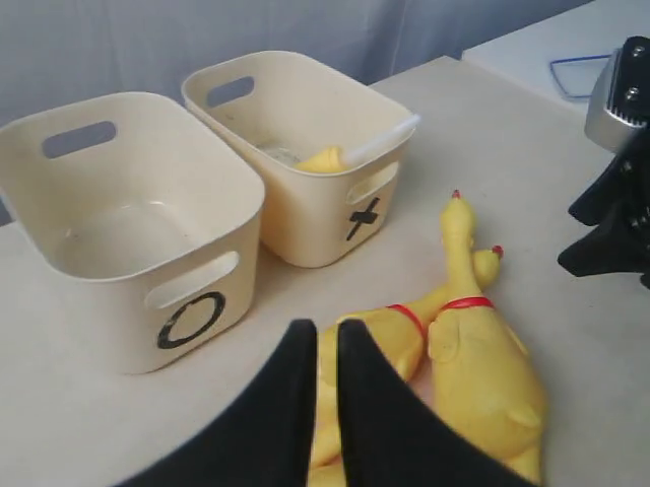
(1) If the hand keeps moving straight where it points, how far until the fingertips are level with the dangling chicken at 489,390 (mm)? A rough figure will do.
Solution: approx. 213 mm
(2) I need to point straight at the dangling chicken at 489,390. How much left/right, how much up/down (mm)? A rough figure will do.
Solution: right: 124 mm; down: 184 mm
